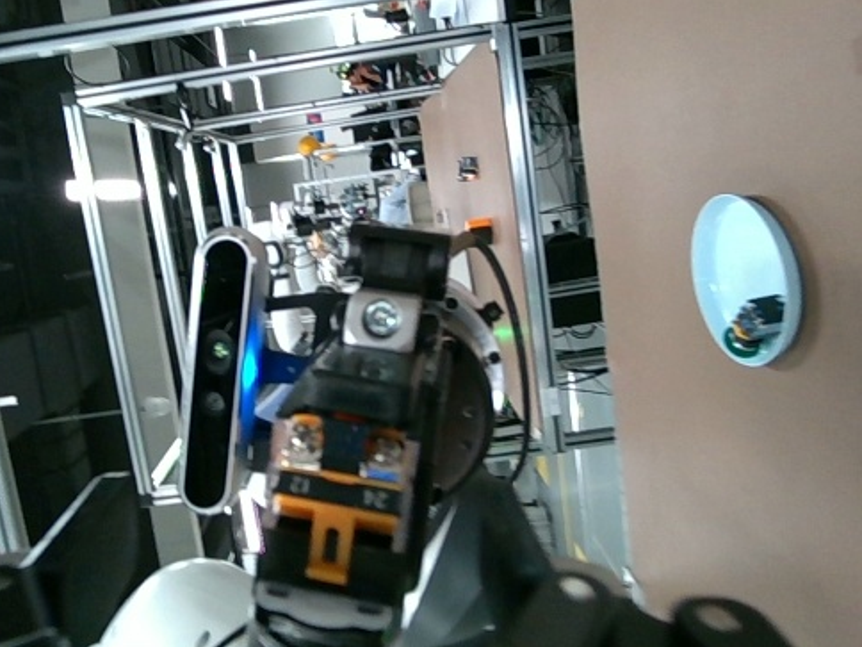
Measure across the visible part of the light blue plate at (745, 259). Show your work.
Physical span ~ 18.4 cm
Edges: (725, 195), (767, 363)
Span in pixels = sqrt((767 - 725)**2 + (363 - 195)**2) = 173 px
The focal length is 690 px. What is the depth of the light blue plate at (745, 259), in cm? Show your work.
Distance from the camera = focal length * physical span / span in pixels = 690 * 18.4 / 173 = 73.4 cm
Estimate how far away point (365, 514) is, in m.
0.18
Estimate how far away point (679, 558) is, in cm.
108.1
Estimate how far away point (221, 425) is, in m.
0.28
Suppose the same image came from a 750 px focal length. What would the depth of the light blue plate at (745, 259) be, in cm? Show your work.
Distance from the camera = focal length * physical span / span in pixels = 750 * 18.4 / 173 = 79.8 cm
